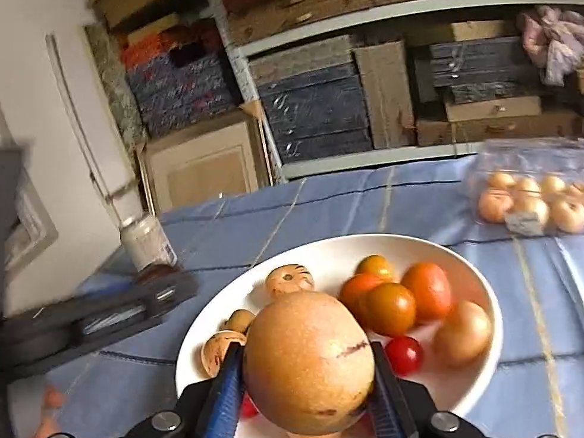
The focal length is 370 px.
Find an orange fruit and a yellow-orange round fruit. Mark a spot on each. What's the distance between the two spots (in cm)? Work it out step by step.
Orange fruit: at (386, 303), depth ~ 24.5 cm
Yellow-orange round fruit: at (307, 354), depth ~ 9.5 cm
Offset across the image ~ 5.6 cm
Depth offset = 24.5 - 9.5 = 15.0 cm
Total distance = sqrt(offset across the image**2 + depth offset**2) = sqrt(5.6**2 + 15.0**2) = 16.0 cm
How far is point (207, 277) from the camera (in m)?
0.47
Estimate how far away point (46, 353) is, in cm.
11.4
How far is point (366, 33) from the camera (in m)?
1.15
